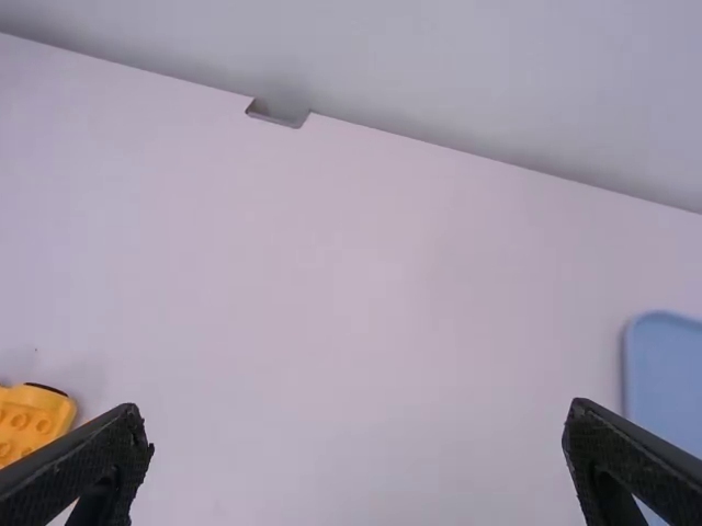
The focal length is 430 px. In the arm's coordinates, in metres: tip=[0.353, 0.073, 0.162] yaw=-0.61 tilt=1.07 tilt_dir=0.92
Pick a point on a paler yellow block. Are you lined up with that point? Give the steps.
Paler yellow block: pixel (37, 413)
Spot straight below the gripper: (336, 515)
Offset right in the image ≈ -0.183 m
Offset up in the image ≈ 0.052 m
Image right, in the arm's axes = (cos(yaw), sin(yaw)) = (cos(-0.61), sin(-0.61)) = (0.820, -0.573)
Image up, in the arm's axes = (-sin(yaw), cos(yaw)) = (0.573, 0.820)
Move = offset right × image right + offset up × image up = -0.183 × (0.820, -0.573) + 0.052 × (0.573, 0.820) = (-0.120, 0.147) m
New position = tip + move = (0.353, 0.073) + (-0.120, 0.147) = (0.233, 0.220) m
Length of the move = √((-0.120)² + 0.147²) = 0.190 m
Lined up (within 0.02 m)? 0.190 ≥ 0.02, so no
